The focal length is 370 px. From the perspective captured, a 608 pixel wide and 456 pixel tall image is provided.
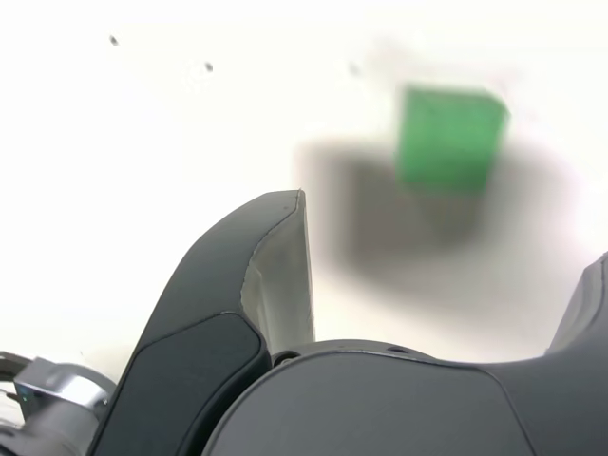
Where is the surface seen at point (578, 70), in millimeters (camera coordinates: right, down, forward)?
(132, -75, 175)

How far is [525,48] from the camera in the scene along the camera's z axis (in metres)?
0.175

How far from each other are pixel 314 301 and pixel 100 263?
0.177 m

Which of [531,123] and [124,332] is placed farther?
[124,332]

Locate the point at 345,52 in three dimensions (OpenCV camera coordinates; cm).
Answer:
(2.3, -9.1, 19.1)

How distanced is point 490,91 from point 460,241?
8.9cm

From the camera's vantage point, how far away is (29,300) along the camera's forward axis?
0.340 meters

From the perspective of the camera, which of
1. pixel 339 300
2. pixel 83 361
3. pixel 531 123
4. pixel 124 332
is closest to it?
pixel 531 123

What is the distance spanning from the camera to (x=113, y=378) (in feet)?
1.233

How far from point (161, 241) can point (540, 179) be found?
25.0 cm

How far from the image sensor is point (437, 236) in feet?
0.759

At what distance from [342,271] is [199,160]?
0.396 ft

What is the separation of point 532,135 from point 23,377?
478 mm

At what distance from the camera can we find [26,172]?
0.268 meters

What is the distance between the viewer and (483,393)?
5.3 centimetres

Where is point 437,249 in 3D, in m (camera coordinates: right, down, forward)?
(0.087, 0.013, 0.236)

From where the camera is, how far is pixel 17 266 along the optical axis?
32.0cm

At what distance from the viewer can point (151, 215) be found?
0.266m

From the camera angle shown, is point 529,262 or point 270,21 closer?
point 270,21

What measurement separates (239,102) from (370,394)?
7.56 inches

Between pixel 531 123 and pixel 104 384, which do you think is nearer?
pixel 531 123

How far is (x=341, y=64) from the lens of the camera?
194 millimetres

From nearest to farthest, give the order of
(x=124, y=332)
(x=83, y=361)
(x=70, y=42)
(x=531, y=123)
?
(x=531, y=123), (x=70, y=42), (x=124, y=332), (x=83, y=361)
